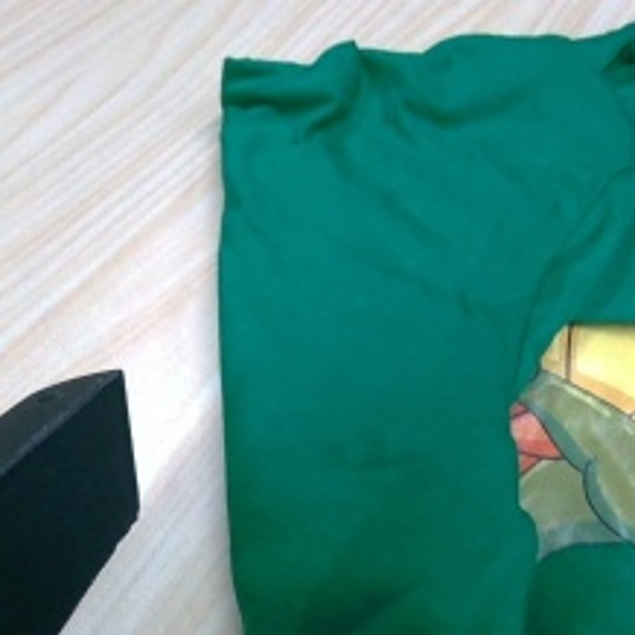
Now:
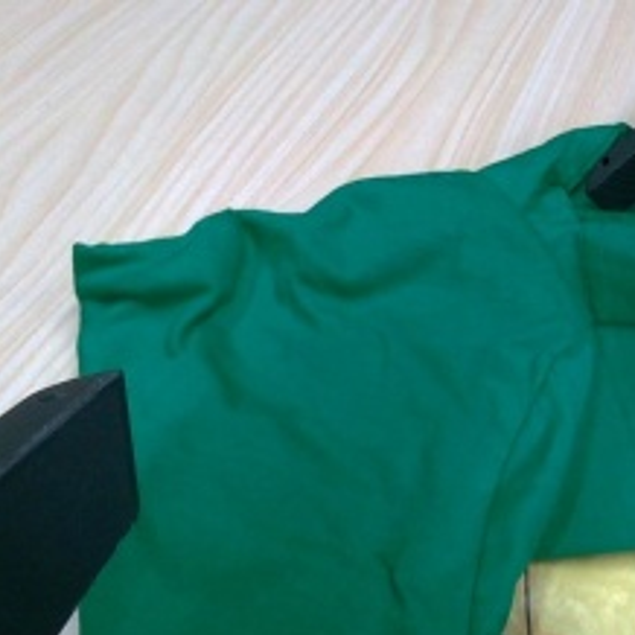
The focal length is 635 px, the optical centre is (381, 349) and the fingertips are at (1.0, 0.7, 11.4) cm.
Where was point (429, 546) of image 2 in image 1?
[495, 288]
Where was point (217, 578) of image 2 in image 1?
[326, 286]
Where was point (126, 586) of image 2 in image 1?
[257, 285]
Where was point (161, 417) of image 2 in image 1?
[289, 181]
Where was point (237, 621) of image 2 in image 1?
[340, 314]
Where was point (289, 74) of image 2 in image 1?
out of view
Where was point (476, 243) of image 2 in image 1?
[556, 87]
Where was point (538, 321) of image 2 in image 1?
[601, 149]
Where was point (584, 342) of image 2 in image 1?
out of view
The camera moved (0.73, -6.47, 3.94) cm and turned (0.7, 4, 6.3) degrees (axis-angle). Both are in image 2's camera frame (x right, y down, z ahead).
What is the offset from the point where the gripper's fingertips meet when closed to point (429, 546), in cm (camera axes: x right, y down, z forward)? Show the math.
Same point in image 1: (495, 288)
Lens distortion: small
Corrected for the turn = (495, 288) rotated by (-0.7, -4, -6.3) degrees = (443, 287)
Disparity in y = 287 − 546 = -259 px
Pixels from centre = 287 − 349 = -62 px
Depth = (focal length × move down − pixels from centre × move ahead) ÷ disparity = (635 × (-6.47) − (-62) × 3.94) ÷ (-259) = (-4108.45 − (-244.28)) ÷ (-259) = -3864.17 ÷ (-259) = 14.9 cm
Right of the camera = (x − centre x) × depth ÷ focal length = (429 − 381) × 14.9 ÷ 635 = 1.1 cm
Down from the camera = (y − centre y) × depth ÷ focal length = (546 − 349) × 14.9 ÷ 635 = 4.6 cm
From the fingertips = (right, down, depth) − fingertips = (1.1, 4.6, 14.9) − (1.0, 0.7, 11.4) = (0.1, 3.9, 3.5) cm
Would closing now pinch that exact spot? no
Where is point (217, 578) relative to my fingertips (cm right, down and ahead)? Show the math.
Same point in image 1: (326, 286)
Lens distortion: small
Corrected for the turn = (326, 286) rotated by (-0.7, -4, -6.3) degrees = (275, 302)
Disparity in y = 302 − 578 = -276 px
Pixels from centre = 302 − 349 = -47 px
Depth = (focal length × move down − pixels from centre × move ahead) ÷ disparity = (635 × (-6.47) − (-47) × 3.94) ÷ (-276) = (-4108.45 − (-185.18)) ÷ (-276) = -3923.27 ÷ (-276) = 14.2 cm
Right of the camera = (x − centre x) × depth ÷ focal length = (217 − 381) × 14.2 ÷ 635 = -3.7 cm
Down from the camera = (y − centre y) × depth ÷ focal length = (578 − 349) × 14.2 ÷ 635 = 5.1 cm
From the fingertips = (right, down, depth) − fingertips = (-3.7, 5.1, 14.2) − (1.0, 0.7, 11.4) = (-4.7, 4.4, 2.8) cm
Would closing now pinch that exact spot? no
